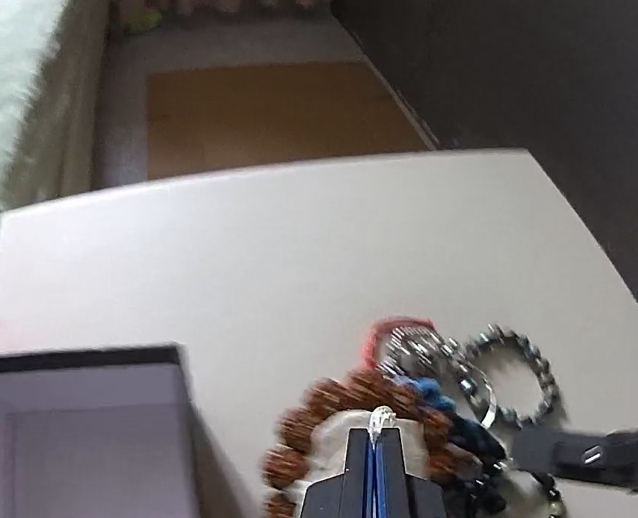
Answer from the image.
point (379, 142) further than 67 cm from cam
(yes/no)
yes
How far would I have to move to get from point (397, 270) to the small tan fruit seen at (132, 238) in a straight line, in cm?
no small tan fruit visible
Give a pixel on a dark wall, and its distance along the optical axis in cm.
(629, 28), 54.3 cm
